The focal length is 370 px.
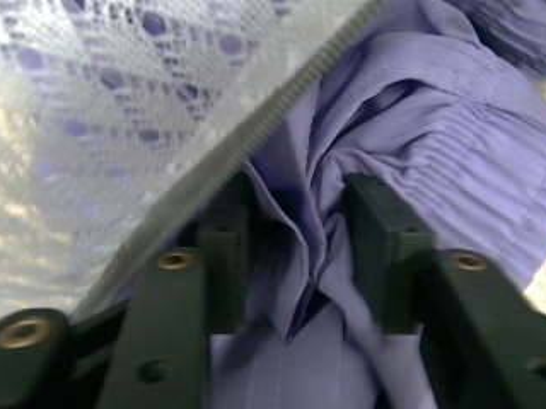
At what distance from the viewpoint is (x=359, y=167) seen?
0.103 m

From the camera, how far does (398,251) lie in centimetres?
7.1

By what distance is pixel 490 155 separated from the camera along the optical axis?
10.9 cm

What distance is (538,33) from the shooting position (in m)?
0.116

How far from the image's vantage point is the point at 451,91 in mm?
105

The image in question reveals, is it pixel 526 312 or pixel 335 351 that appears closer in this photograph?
pixel 526 312

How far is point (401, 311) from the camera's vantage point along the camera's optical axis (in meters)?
0.076

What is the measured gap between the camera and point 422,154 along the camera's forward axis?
10.3 cm

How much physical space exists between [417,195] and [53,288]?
0.368 ft

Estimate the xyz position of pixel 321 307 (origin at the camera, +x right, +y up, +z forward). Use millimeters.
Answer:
(13, -28, 99)

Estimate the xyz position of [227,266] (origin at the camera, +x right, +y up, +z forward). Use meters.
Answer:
(-0.009, -0.013, 0.076)

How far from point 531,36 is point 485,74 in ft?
0.080

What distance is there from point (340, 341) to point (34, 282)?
94mm

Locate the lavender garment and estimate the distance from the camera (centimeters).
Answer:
(441, 120), 10.5 centimeters

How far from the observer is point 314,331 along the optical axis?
9.8 cm

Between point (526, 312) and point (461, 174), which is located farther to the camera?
point (461, 174)

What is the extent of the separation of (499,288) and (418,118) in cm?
5.9
